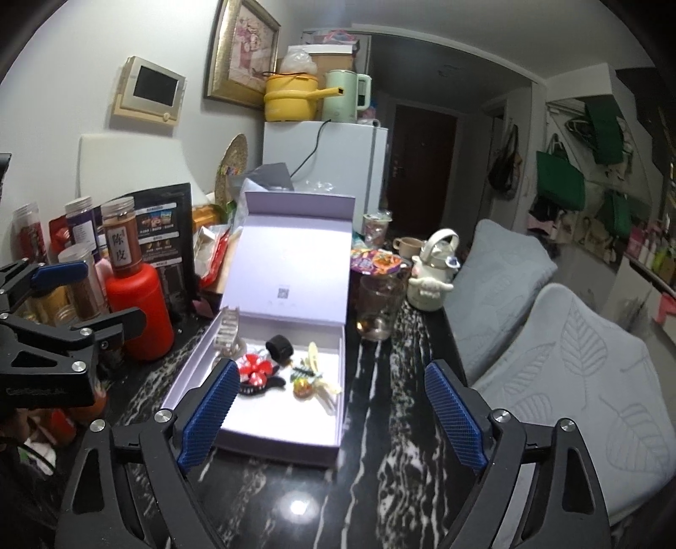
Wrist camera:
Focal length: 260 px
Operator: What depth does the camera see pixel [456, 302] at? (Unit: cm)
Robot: Pixel [456, 302] is at a depth of 85.2 centimeters.
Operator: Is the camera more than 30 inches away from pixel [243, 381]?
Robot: No
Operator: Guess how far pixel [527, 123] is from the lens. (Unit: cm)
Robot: The depth of pixel [527, 123] is 124.0 centimeters.
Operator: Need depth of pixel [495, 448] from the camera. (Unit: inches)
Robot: Pixel [495, 448] has a depth from the camera of 2.4 inches.
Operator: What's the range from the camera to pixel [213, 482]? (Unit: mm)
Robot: Seen from the camera, pixel [213, 482] lies at a depth of 223 millimeters.
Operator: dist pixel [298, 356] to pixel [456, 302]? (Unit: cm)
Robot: Between pixel [298, 356] and pixel [456, 302], the distance is 65.5 centimeters.
